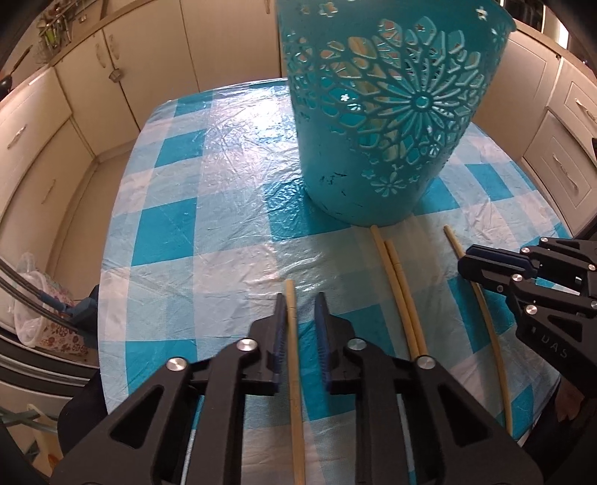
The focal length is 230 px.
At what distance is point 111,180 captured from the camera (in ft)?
2.723

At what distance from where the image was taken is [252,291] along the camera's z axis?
0.133m

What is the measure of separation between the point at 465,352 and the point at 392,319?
59 mm

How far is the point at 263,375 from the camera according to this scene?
6.7cm

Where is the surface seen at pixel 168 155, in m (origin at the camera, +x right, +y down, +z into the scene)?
(-0.136, -0.092, 0.204)

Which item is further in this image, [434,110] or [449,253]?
[449,253]

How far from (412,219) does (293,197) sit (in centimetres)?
9.4

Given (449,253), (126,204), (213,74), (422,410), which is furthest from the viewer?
(213,74)

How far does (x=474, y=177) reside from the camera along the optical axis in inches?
7.34

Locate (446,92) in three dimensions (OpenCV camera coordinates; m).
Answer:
(0.060, -0.060, 0.062)

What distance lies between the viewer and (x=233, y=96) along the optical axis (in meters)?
0.266

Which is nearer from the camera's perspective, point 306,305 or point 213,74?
point 306,305

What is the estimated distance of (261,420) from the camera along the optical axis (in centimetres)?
9.2

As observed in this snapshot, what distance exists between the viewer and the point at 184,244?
150 mm

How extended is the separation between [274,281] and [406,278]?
8.4 cm

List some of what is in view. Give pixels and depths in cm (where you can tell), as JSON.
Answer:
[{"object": "plastic bag", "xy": [29, 328]}, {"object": "teal basket", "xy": [392, 112], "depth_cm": 7.7}, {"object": "desk", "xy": [224, 187], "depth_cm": 17.8}]

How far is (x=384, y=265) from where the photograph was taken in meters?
0.138

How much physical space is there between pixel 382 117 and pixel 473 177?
0.190 m
